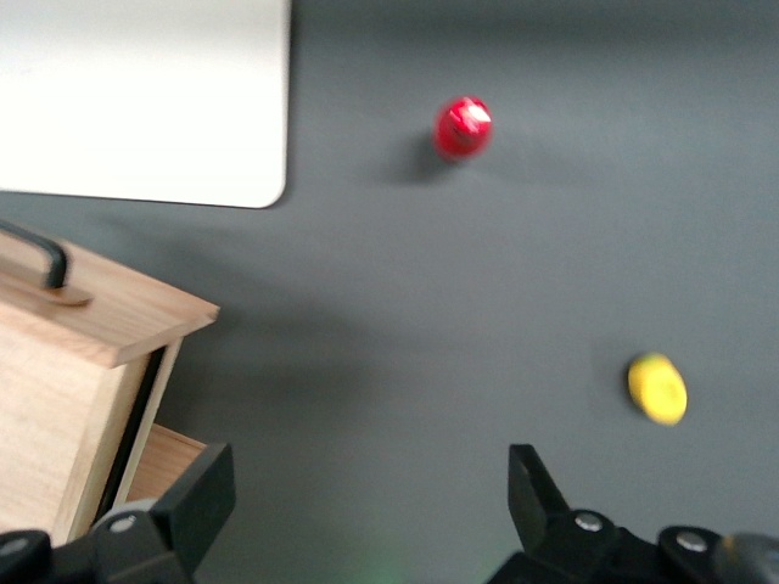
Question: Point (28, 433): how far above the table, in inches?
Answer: 8.4 inches

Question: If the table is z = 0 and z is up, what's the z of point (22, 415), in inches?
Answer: 8.3 inches

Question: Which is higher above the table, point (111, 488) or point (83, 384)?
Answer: point (111, 488)

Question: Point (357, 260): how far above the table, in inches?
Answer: 0.0 inches

